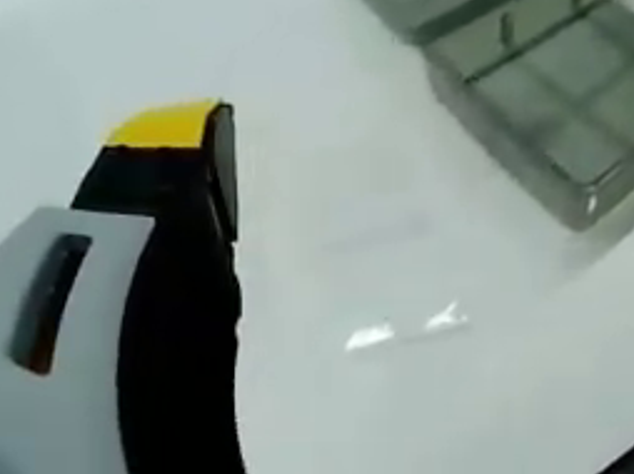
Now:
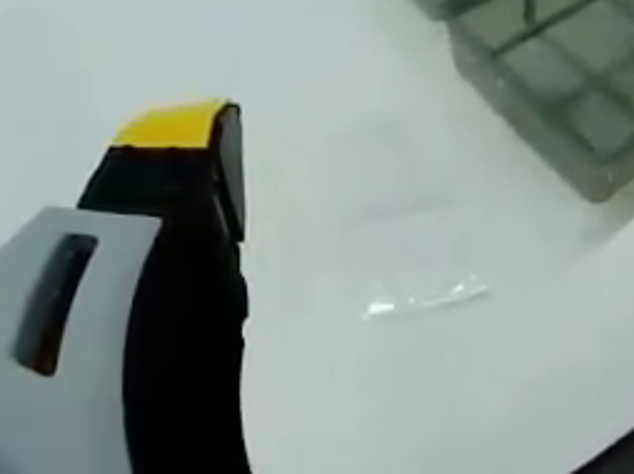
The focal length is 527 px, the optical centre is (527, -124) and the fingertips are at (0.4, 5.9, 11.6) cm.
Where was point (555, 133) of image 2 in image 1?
[533, 162]
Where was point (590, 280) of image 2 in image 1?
[573, 308]
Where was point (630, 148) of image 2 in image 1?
[609, 177]
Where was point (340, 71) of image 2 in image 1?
[317, 97]
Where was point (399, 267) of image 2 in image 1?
[383, 295]
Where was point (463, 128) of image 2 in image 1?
[441, 156]
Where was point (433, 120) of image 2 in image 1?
[411, 148]
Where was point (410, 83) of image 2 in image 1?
[387, 109]
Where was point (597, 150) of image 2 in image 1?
[576, 180]
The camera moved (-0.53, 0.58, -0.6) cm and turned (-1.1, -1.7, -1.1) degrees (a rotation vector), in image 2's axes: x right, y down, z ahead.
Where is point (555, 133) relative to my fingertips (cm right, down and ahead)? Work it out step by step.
Match in image 1: (533, 162)
Lens distortion: too large to triangulate
Depth ≈ 18.8 cm
Right of the camera ≈ 1.1 cm
Down from the camera ≈ 10.1 cm
Offset = (right, down, depth) - fingertips = (1.1, 10.1, 18.8) - (0.4, 5.9, 11.6) = (0.7, 4.2, 7.2) cm
Is that point where the fingertips would close? no
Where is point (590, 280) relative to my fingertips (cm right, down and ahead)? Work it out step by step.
Match in image 1: (573, 308)
Lens distortion: too large to triangulate
Depth ≈ 15.8 cm
Right of the camera ≈ 2.4 cm
Down from the camera ≈ 15.6 cm
Offset = (right, down, depth) - fingertips = (2.4, 15.6, 15.8) - (0.4, 5.9, 11.6) = (2.0, 9.7, 4.2) cm
Is that point where the fingertips would close? no
